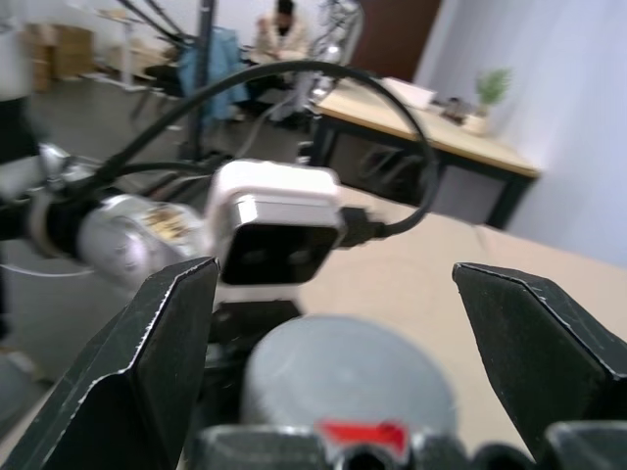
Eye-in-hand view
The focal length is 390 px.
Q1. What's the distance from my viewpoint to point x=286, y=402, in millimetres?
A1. 83 mm

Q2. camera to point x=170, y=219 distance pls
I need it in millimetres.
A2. 241 mm

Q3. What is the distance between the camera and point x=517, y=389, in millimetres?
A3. 77 mm

